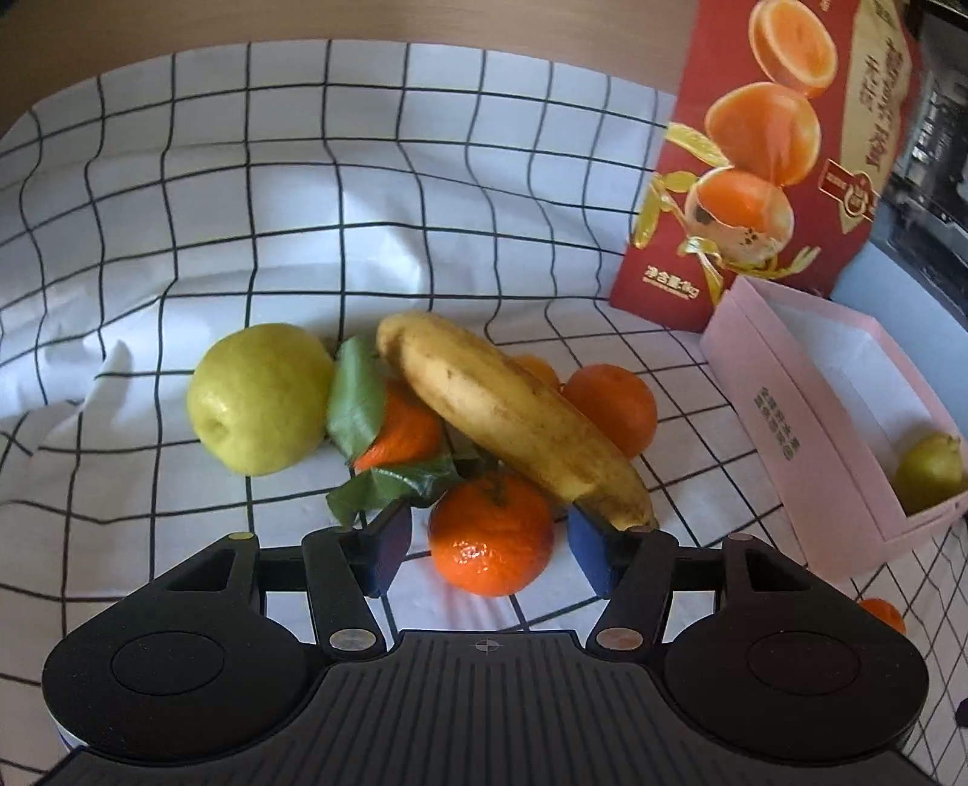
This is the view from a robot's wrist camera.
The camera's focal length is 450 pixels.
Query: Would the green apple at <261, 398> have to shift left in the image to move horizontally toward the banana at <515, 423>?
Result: No
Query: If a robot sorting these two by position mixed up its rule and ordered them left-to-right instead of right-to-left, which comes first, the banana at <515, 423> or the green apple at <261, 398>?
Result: The green apple
